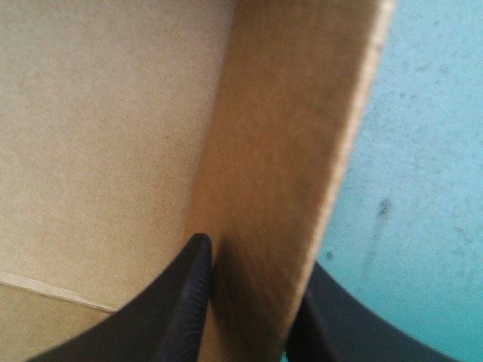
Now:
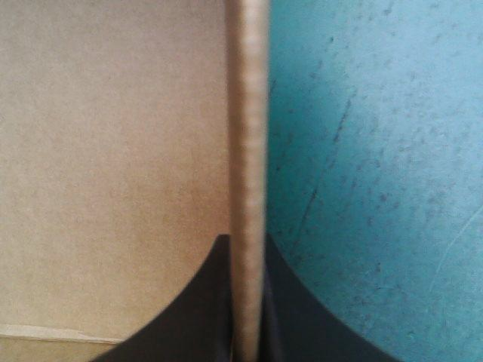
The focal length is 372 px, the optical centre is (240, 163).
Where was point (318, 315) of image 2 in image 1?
on the gripper
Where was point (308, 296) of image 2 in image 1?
on the gripper
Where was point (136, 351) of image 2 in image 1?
on the gripper
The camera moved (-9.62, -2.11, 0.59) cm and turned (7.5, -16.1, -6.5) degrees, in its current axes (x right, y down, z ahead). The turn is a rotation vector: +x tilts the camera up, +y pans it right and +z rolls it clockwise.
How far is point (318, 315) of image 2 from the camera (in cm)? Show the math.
Same point in image 1: it moves with the camera, so can't triangulate
Depth ≈ 7.6 cm
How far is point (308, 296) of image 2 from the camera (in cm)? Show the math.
Same point in image 1: it moves with the camera, so can't triangulate
Depth ≈ 8.3 cm
